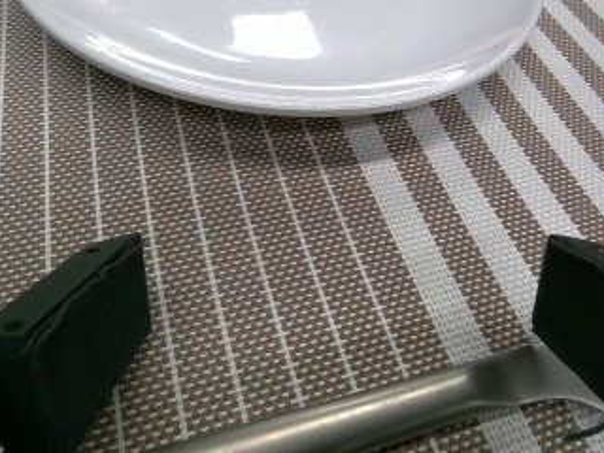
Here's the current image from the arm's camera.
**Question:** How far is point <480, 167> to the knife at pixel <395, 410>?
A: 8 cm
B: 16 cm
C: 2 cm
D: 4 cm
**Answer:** A

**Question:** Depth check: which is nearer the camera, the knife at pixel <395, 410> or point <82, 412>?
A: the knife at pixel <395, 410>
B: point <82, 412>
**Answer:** B

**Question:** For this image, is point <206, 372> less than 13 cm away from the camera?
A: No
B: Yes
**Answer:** B

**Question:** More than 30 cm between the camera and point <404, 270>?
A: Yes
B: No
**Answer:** B

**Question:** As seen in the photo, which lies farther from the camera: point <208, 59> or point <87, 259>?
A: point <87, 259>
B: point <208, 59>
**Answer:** B

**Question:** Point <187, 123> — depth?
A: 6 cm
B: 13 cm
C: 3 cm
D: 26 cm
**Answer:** B

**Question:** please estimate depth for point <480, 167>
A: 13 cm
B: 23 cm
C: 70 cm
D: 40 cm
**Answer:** A

